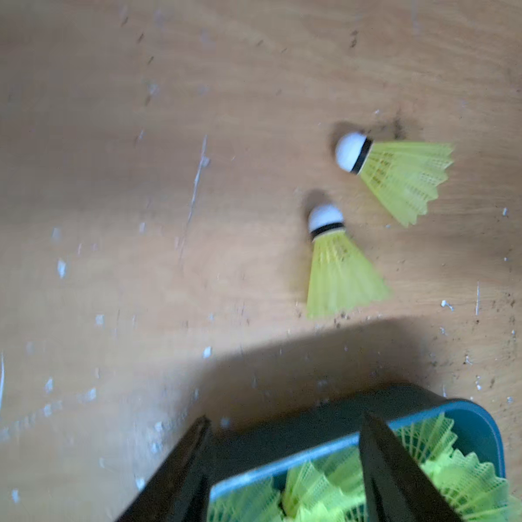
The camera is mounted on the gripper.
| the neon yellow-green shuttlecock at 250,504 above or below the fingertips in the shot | below |
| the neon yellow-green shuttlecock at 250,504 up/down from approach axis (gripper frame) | down 5.5 in |
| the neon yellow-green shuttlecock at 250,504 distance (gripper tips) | 5.9 in |
